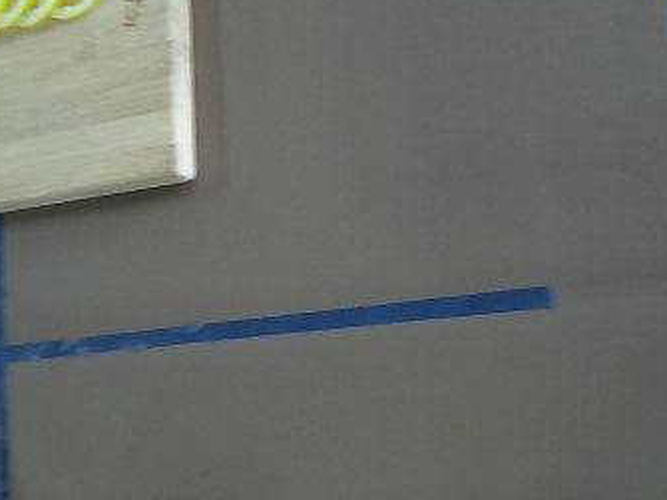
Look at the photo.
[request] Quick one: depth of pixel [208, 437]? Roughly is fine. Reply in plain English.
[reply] Pixel [208, 437] sits about 47 centimetres away.
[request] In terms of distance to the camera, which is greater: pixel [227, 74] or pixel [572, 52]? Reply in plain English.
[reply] I'd go with pixel [227, 74].
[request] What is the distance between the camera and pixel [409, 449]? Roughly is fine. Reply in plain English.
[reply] Close to 43 centimetres.
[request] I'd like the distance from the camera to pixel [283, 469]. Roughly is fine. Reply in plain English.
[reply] That's 45 centimetres.
